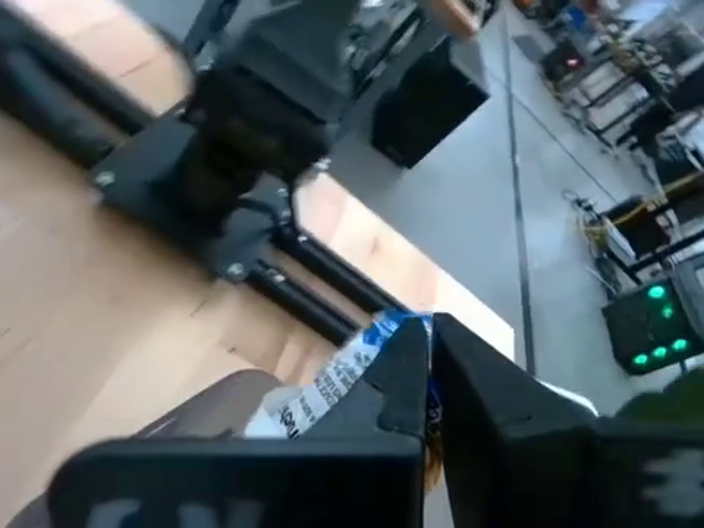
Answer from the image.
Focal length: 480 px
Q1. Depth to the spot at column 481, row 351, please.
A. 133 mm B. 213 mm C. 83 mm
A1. C

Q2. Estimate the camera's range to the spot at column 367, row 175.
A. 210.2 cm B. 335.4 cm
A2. A

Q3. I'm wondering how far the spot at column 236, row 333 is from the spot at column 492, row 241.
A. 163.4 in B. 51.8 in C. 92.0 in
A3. C

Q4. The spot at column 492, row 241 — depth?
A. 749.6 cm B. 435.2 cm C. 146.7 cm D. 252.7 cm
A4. D

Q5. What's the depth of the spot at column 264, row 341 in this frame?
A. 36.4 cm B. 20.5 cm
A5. A

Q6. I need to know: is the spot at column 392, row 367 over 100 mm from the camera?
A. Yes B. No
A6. B

